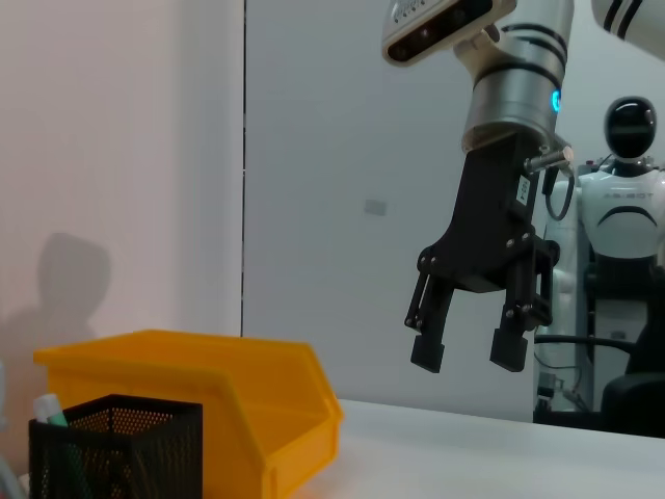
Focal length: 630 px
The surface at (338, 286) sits 850mm from the camera.
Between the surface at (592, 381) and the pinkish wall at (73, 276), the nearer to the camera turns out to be the pinkish wall at (73, 276).
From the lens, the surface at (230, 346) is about 580mm away.
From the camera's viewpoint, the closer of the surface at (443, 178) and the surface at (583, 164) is the surface at (443, 178).
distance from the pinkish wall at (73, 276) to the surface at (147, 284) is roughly 109mm
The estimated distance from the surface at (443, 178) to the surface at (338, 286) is 198mm.
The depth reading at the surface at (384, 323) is 830mm.
